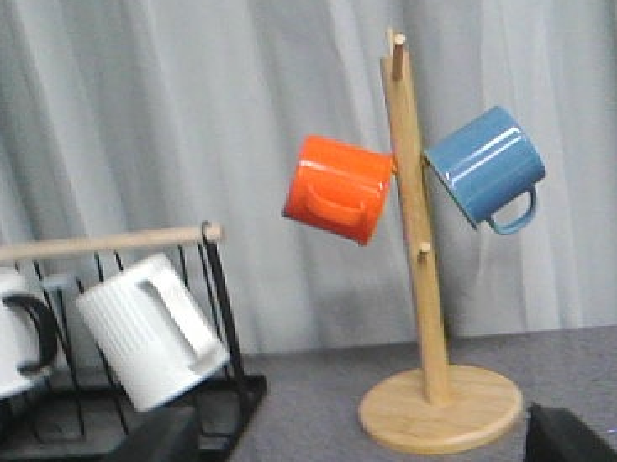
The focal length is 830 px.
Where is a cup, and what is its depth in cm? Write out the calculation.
Location: (488, 162)
Edges: (456, 201), (536, 147)
Span in pixels = sqrt((536 - 456)^2 + (201 - 147)^2) = 97 px
Actual span ≈ 6.8 cm
Depth = focal length * actual span / span in pixels = 830 * 6.8 / 97 = 58.2 cm
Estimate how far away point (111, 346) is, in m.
0.62
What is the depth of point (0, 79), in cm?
80.8
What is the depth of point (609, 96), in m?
0.73
